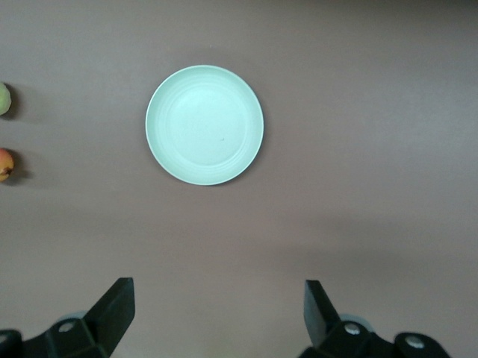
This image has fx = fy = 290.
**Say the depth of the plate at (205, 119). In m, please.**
0.570 m.

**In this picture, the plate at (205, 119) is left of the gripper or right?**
Left.

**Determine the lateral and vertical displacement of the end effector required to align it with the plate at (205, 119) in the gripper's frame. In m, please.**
Left: 0.056 m / up: 0.131 m.

